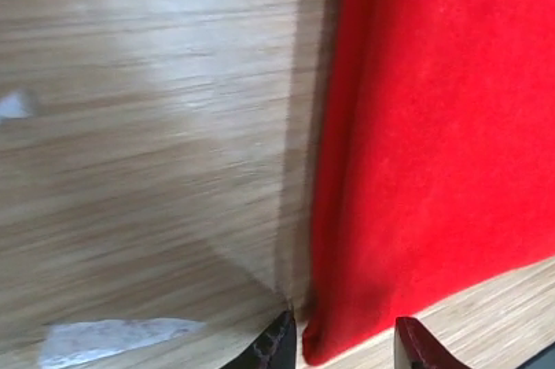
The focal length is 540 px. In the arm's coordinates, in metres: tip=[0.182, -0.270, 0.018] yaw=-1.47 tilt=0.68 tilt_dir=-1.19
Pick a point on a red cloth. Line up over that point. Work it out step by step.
Red cloth: pixel (536, 81)
Spot straight below the gripper: (335, 315)
Error right in the picture ≈ 0.069 m
Error up in the picture ≈ 0.052 m
Picture right, in the arm's axes = (cos(yaw), sin(yaw)) = (cos(-1.47), sin(-1.47)) = (0.101, -0.995)
Picture up, in the arm's axes = (-sin(yaw), cos(yaw)) = (0.995, 0.101)
Move = error right * picture right + error up * picture up = 0.069 * (0.101, -0.995) + 0.052 * (0.995, 0.101) = (0.059, -0.063) m
Goal = tip + move = (0.182, -0.270) + (0.059, -0.063) = (0.241, -0.333) m
Distance to move = sqrt(0.059^2 + (-0.063)^2) = 0.086 m
Lined up already (within 0.02 m)? 0.086 >= 0.02, so no
